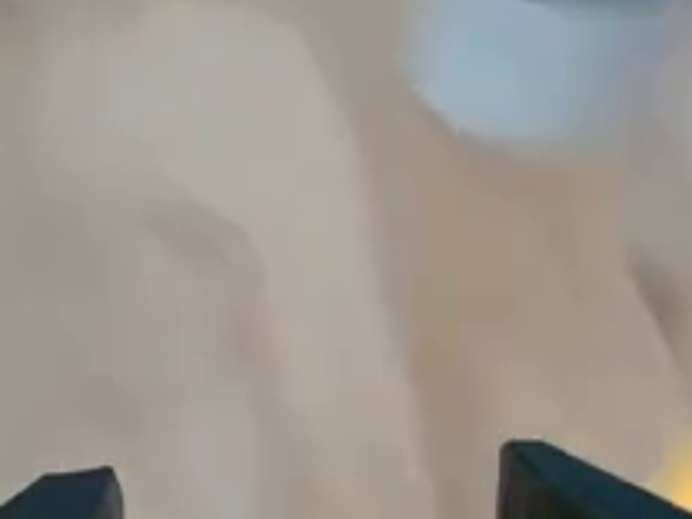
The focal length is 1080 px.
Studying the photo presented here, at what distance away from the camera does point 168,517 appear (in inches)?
12.94

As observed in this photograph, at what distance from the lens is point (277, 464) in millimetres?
347

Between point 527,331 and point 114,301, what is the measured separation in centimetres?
14.8

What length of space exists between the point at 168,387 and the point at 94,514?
27.7 cm

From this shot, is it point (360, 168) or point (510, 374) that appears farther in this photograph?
point (360, 168)

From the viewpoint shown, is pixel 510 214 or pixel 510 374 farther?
pixel 510 214

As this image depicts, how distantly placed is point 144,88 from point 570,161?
18.1 cm

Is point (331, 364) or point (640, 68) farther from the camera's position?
point (640, 68)

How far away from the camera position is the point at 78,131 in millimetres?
440

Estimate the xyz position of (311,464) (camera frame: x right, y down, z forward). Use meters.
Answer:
(-0.012, 0.066, 0.349)

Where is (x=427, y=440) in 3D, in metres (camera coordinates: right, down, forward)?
(0.026, 0.060, 0.360)

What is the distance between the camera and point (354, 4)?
1.693 ft

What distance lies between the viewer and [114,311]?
1.245 feet

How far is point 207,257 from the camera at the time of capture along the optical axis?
0.402 m

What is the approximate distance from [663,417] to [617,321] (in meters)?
0.042

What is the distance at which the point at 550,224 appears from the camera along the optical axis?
435mm

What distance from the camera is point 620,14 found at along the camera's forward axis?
1.355 ft
